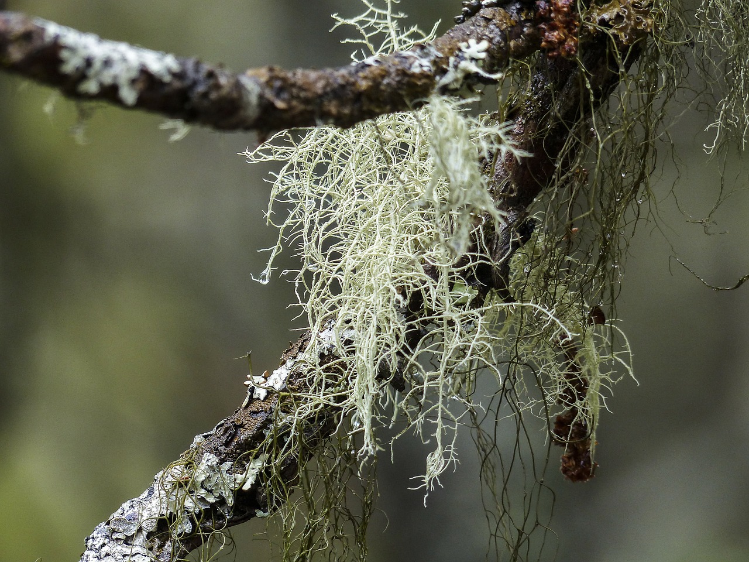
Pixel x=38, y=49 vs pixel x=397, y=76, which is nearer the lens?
Pixel x=38, y=49.
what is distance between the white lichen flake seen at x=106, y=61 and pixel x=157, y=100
0.01 meters.
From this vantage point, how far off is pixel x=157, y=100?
0.13 meters.
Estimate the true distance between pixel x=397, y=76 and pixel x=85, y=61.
0.07 meters.
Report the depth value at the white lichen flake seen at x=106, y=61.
0.12 meters.
